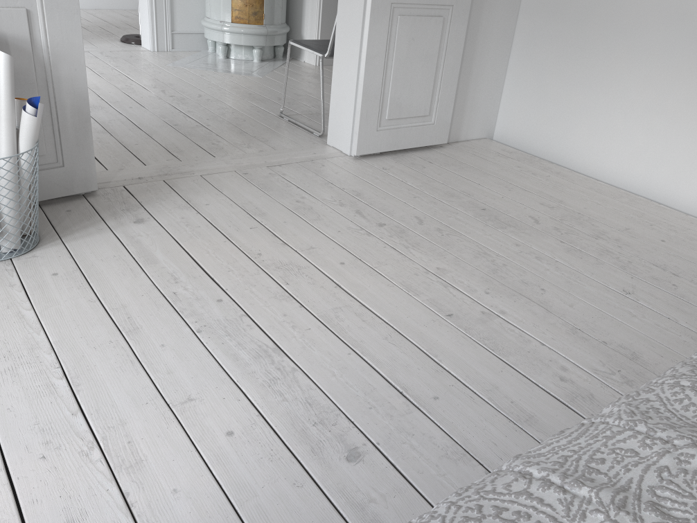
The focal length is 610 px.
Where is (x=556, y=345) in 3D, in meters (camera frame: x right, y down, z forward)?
(0.62, 0.25, 1.83)

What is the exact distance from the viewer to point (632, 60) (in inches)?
122

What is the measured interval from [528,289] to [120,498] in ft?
4.81

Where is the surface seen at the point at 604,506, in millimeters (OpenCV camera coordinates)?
(221, 212, 532)

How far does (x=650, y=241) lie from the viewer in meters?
2.62

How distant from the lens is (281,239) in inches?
91.1

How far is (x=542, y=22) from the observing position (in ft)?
11.3

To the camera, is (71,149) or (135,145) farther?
(135,145)

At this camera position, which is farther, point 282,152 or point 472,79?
point 472,79

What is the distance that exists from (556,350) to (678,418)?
1164 mm

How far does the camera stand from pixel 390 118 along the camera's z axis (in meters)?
3.24

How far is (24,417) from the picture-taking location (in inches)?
54.4

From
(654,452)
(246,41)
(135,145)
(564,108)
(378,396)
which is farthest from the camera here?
(246,41)

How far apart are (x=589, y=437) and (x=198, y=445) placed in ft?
3.10

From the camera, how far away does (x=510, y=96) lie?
12.3 feet

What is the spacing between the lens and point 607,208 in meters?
2.92

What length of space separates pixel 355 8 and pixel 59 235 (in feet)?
5.76

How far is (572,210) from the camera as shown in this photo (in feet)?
9.41

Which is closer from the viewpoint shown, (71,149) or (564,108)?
(71,149)

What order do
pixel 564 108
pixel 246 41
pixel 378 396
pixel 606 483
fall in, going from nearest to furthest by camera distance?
pixel 606 483, pixel 378 396, pixel 564 108, pixel 246 41

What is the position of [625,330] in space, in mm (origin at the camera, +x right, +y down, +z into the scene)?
(879, 218, 1954)

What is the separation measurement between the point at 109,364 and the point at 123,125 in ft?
7.16

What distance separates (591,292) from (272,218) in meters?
1.23
